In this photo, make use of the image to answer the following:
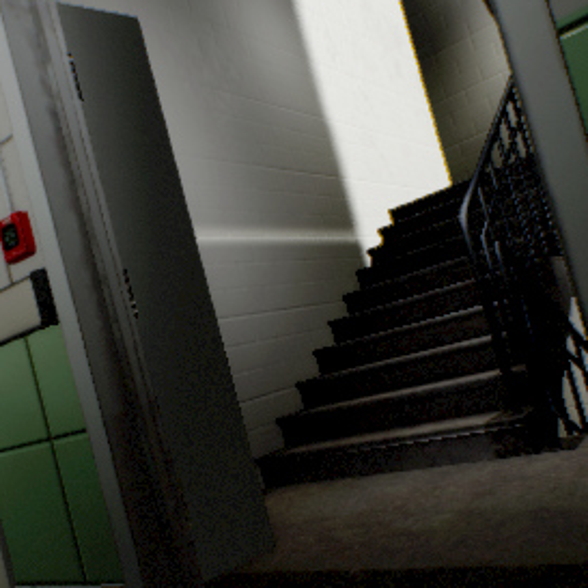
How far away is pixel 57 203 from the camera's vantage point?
216 cm

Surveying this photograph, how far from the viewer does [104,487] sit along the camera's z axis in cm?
208

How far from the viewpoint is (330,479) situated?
3648 mm

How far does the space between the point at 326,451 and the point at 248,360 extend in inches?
30.6

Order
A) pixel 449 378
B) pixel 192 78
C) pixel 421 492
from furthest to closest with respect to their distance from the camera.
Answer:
pixel 192 78
pixel 449 378
pixel 421 492

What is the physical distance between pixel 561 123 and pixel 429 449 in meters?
2.27

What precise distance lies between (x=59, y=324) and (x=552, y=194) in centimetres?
151

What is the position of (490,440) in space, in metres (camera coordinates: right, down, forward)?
(0.87, 0.68, 3.20)

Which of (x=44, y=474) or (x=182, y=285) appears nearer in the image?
(x=44, y=474)

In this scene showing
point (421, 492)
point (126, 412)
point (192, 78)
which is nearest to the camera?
point (126, 412)

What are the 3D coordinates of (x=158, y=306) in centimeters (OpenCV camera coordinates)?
(-49, 5, 240)

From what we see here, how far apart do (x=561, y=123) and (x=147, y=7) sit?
3.51 m

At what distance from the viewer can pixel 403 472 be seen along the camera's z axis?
3370mm

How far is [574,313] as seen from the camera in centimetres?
730

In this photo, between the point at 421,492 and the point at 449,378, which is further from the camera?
the point at 449,378

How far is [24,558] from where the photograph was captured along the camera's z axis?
7.80 ft

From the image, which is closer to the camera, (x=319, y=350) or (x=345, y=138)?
(x=319, y=350)

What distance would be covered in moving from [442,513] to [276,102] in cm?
358

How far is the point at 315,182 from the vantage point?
539 cm

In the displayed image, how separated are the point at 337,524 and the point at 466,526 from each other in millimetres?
582

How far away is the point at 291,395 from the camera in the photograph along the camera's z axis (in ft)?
14.3

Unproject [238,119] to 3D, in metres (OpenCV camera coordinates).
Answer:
(-0.40, -1.15, 4.73)

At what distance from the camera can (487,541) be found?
6.69ft
